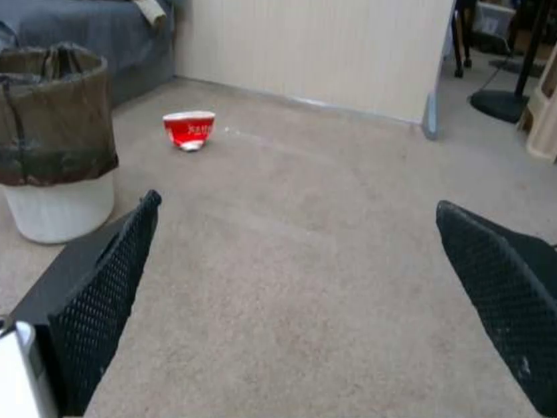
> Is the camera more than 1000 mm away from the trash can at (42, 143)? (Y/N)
N
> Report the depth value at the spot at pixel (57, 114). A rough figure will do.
roughly 567 mm
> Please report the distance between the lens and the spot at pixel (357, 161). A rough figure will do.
roughly 1081 mm
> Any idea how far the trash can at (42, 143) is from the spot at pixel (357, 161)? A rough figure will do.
roughly 845 mm
